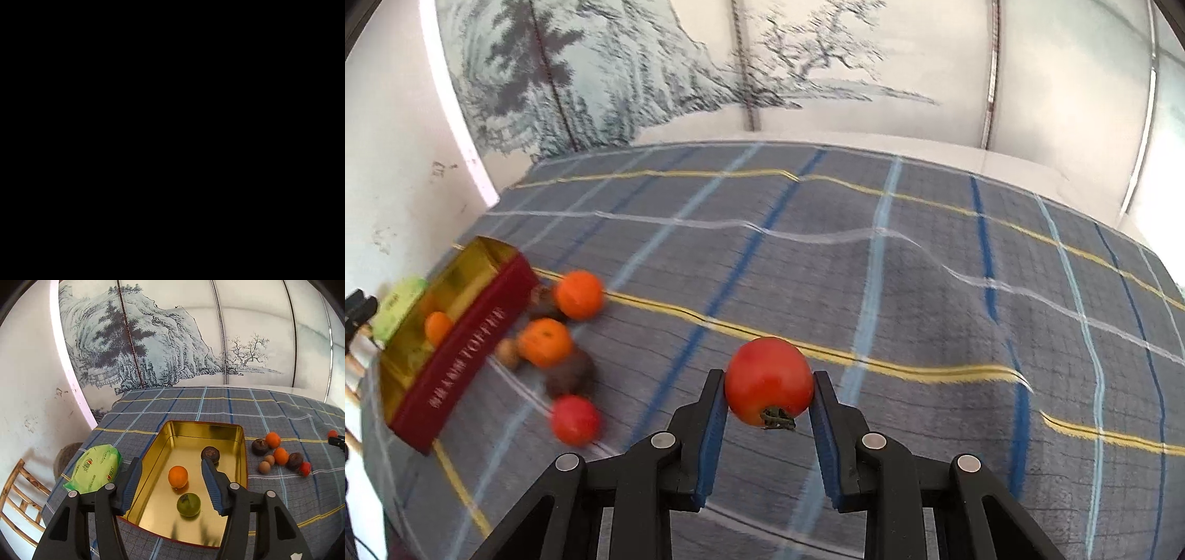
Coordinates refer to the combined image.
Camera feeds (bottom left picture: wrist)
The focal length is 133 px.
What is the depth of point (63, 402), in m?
0.712
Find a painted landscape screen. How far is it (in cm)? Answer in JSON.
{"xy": [162, 345], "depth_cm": 61.2}
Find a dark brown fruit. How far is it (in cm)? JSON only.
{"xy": [210, 453], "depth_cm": 24.6}
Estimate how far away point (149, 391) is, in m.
0.660
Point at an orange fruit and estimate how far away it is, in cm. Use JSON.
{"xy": [178, 476], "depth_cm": 20.9}
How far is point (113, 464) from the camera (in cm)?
24.9
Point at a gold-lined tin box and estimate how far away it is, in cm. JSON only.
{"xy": [242, 452], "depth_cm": 21.8}
